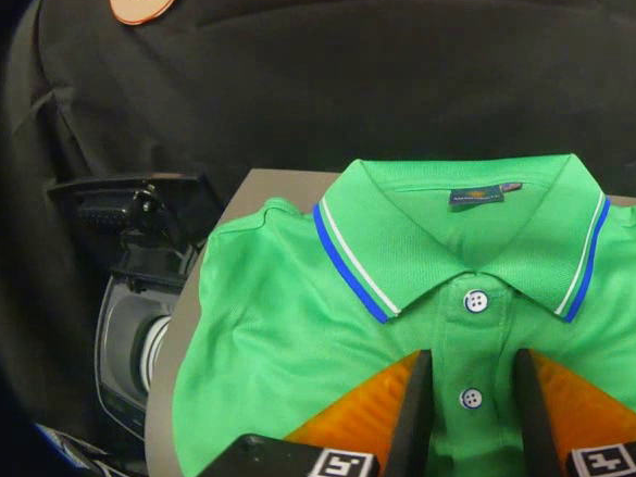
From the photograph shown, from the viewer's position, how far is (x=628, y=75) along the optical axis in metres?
0.319

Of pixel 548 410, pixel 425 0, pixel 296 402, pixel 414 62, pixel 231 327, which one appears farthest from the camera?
pixel 414 62

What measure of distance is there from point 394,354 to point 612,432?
4.01 inches

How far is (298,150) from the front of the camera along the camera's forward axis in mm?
713

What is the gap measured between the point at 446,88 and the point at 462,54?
7.3 centimetres

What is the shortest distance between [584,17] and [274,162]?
67.2 cm

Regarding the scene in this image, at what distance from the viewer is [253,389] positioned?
0.543ft

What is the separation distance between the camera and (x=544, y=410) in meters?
0.079

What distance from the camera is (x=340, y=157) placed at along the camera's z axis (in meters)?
0.691

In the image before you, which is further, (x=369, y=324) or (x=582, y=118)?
(x=582, y=118)

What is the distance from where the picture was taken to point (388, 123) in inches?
23.06

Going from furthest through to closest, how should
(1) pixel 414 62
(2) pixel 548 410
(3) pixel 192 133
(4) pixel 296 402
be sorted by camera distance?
1. (3) pixel 192 133
2. (1) pixel 414 62
3. (4) pixel 296 402
4. (2) pixel 548 410

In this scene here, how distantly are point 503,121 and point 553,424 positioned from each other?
569 millimetres

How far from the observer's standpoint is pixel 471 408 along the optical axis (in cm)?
11.6

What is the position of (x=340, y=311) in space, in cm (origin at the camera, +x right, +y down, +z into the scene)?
(1.0, 4.1, 17.2)

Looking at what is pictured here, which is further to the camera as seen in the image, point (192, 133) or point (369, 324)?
point (192, 133)

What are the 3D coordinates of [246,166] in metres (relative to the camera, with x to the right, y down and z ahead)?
(-0.182, -0.183, 0.811)

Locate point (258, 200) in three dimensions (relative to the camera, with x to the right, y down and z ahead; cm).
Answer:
(-4.9, -3.2, 27.6)

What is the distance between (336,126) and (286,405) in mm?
581

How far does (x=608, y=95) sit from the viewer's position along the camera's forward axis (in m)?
0.367

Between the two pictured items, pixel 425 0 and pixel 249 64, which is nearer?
pixel 425 0

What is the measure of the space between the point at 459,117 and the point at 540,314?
0.502 m

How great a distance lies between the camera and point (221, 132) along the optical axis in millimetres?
742
